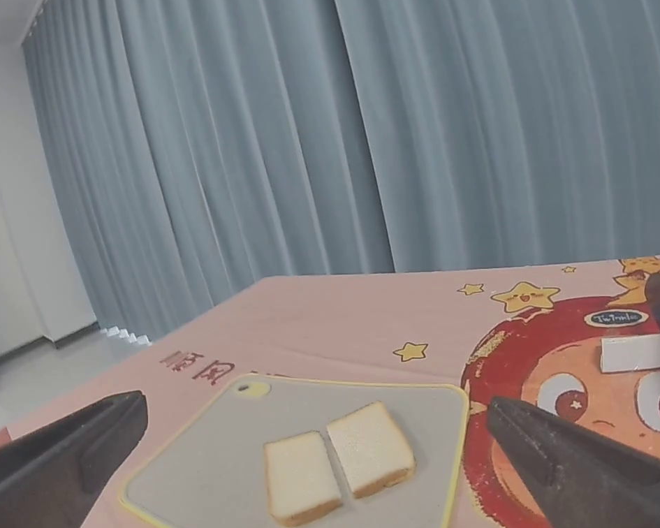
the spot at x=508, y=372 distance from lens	0.31 meters.
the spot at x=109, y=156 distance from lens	1.93 meters.
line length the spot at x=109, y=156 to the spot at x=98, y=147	0.17 meters.
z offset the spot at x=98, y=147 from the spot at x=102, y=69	0.30 meters.
